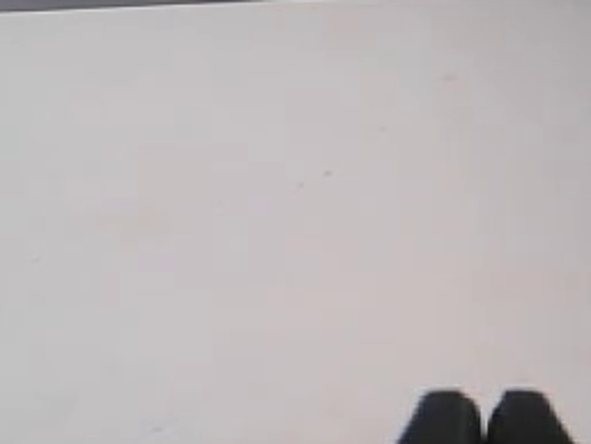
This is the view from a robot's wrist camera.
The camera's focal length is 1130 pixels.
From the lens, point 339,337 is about 0.423 m away.
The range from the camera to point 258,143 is 0.548 m.
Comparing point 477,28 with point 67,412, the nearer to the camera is point 67,412.
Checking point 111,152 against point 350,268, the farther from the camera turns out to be point 111,152.
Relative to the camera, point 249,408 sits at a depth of 0.398 m.
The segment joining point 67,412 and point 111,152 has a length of 0.177 m.
